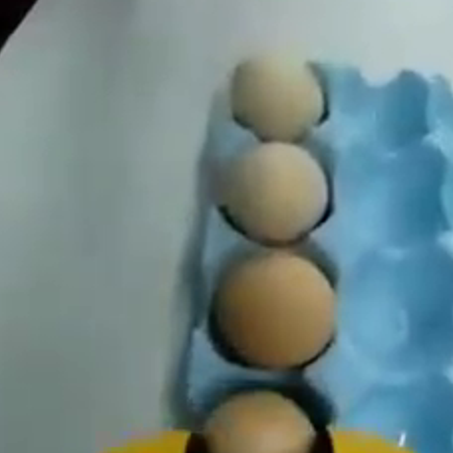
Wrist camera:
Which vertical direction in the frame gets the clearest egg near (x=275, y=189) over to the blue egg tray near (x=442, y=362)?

down

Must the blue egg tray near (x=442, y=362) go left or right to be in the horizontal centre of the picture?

left

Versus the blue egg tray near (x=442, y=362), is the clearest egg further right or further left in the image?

left

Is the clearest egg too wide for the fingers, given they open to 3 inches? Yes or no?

no

